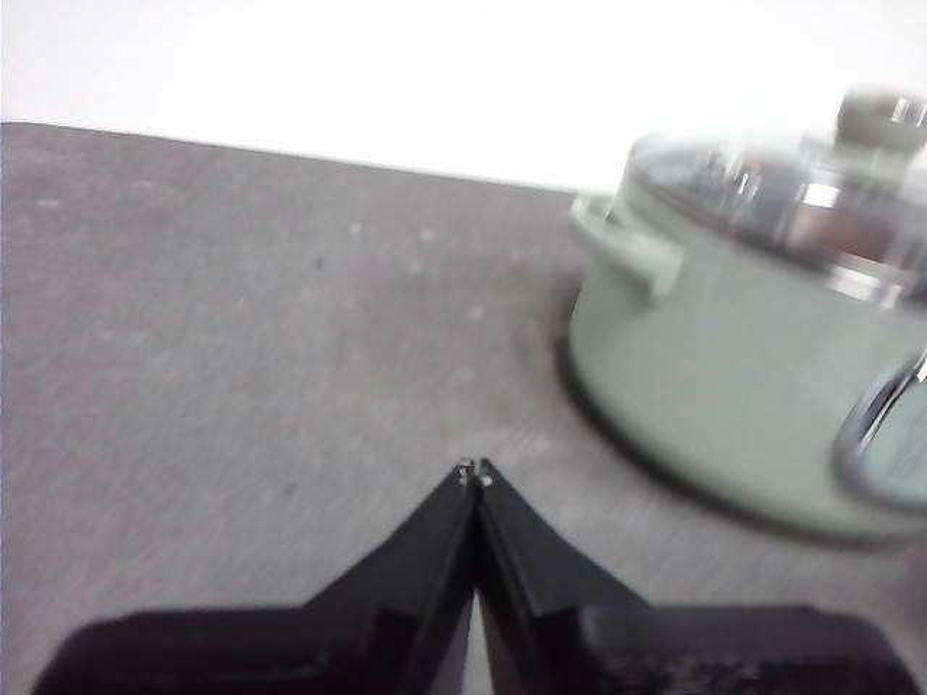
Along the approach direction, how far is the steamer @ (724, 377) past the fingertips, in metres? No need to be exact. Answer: approximately 0.16 m
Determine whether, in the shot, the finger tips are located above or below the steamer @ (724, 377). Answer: below
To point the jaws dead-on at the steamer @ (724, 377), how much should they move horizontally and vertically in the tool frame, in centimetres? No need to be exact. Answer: 11 cm right; 5 cm down
